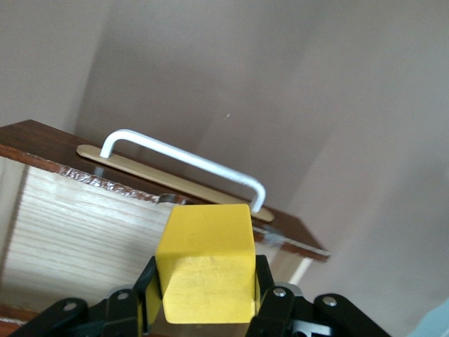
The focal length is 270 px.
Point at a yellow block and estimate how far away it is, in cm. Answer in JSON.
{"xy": [206, 250], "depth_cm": 13.2}
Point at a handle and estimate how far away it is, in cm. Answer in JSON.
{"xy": [156, 145], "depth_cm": 24.9}
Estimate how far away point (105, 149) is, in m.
0.242
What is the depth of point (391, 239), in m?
0.521
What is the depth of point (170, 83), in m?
0.363
